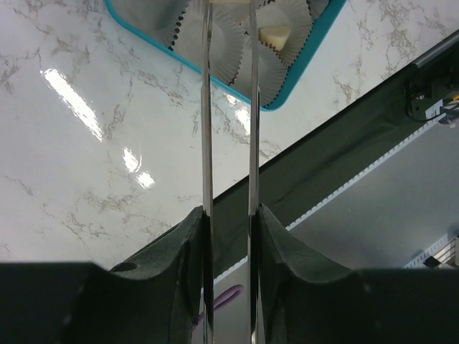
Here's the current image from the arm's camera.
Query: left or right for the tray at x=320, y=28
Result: right
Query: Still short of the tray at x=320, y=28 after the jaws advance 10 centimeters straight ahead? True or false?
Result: true
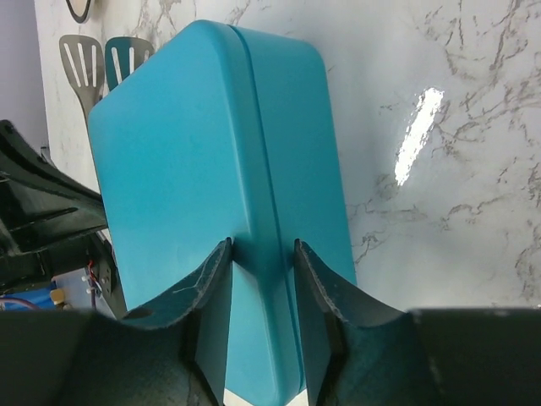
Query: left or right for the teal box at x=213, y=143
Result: left
